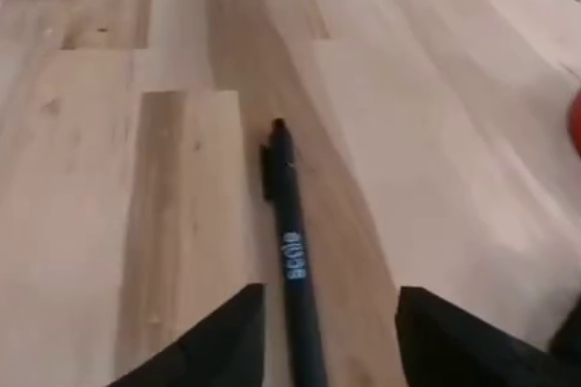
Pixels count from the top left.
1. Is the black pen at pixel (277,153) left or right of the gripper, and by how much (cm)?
1.8 centimeters to the left
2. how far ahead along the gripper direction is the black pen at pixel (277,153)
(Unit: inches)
3.4 inches
